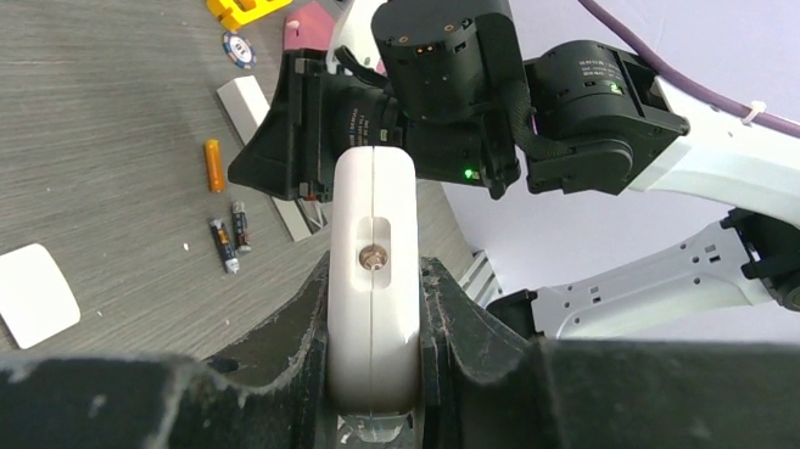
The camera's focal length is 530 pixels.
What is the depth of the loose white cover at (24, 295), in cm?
27.3
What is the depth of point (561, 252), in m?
0.839
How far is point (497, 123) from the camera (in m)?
0.292
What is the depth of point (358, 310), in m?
0.091
